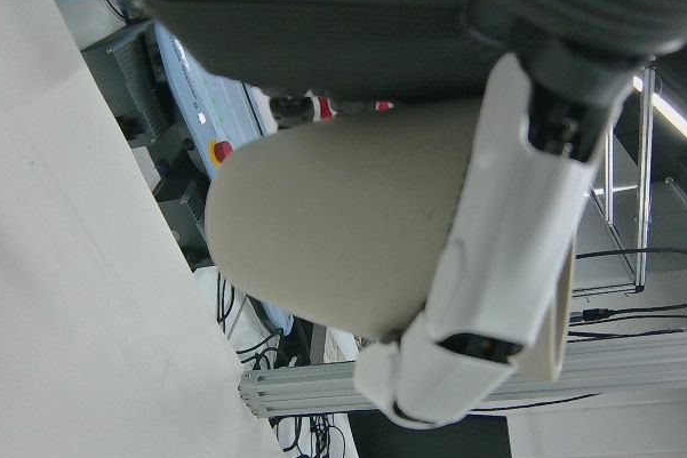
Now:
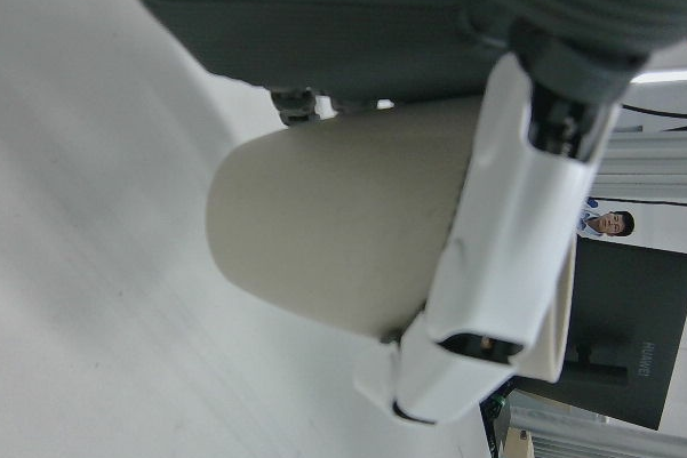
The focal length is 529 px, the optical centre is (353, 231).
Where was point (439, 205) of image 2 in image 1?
moved
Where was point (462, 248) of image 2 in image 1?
moved
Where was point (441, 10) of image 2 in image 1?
on the gripper
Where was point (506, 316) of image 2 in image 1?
moved
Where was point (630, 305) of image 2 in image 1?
out of view
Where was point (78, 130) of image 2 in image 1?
out of view
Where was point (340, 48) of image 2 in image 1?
on the gripper
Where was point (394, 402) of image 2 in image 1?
on the gripper
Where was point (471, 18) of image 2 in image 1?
on the gripper
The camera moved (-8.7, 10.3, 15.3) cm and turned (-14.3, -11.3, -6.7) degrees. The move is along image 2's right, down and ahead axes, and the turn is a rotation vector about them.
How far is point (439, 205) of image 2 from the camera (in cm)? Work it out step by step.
Same point in image 1: it moved, so can't triangulate
Estimated depth: about 10.6 cm
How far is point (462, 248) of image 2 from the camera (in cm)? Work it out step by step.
Same point in image 1: it moved, so can't triangulate
Estimated depth: about 8.3 cm
